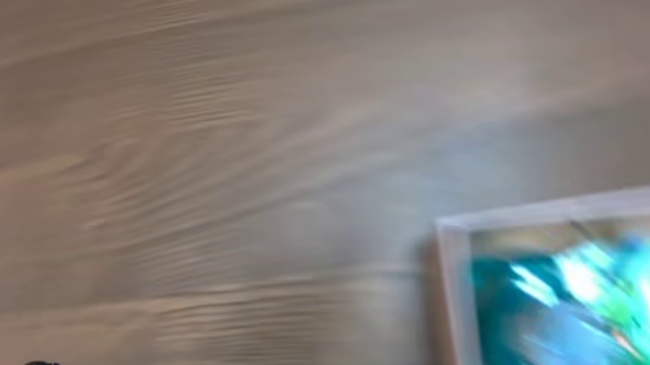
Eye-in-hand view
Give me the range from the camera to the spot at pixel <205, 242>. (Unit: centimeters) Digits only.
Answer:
39.4
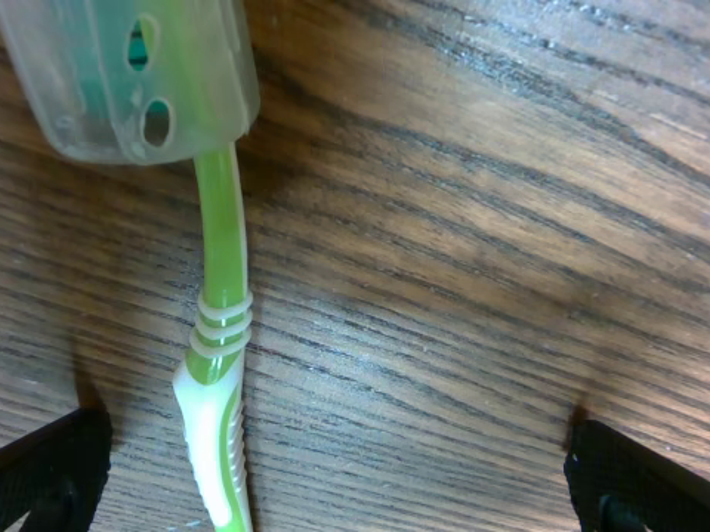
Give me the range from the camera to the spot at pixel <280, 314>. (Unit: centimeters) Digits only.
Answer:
8.2
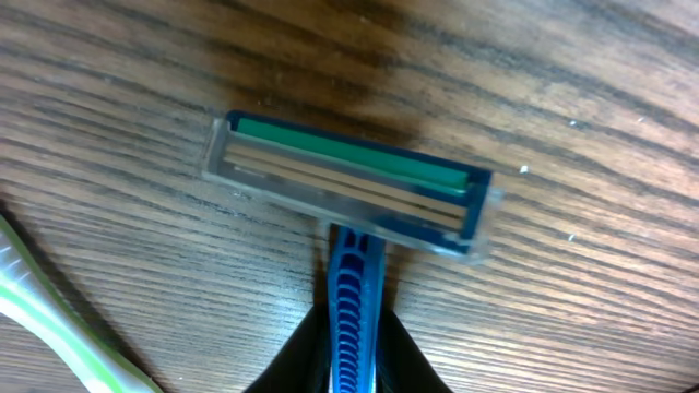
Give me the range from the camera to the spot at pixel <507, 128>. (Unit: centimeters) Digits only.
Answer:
6.1
